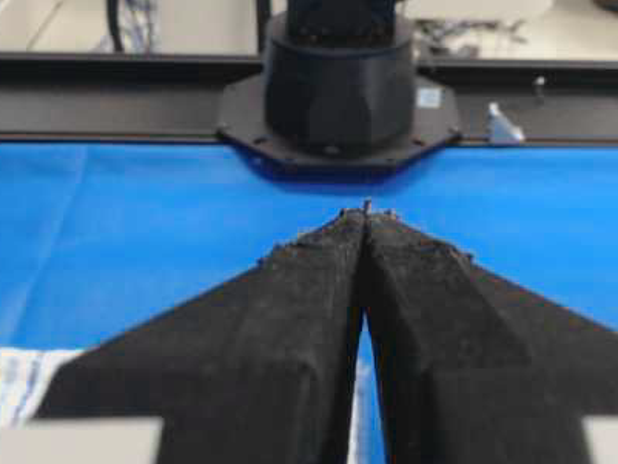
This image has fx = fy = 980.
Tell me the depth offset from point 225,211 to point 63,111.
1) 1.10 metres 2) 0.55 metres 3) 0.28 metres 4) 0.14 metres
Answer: 4)
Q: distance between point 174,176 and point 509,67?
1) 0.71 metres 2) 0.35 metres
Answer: 2)
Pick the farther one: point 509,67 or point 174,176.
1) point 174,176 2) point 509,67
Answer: 2)
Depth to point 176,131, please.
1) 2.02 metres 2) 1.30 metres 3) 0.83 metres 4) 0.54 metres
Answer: 3)
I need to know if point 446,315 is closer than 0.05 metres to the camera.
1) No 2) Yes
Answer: 1)
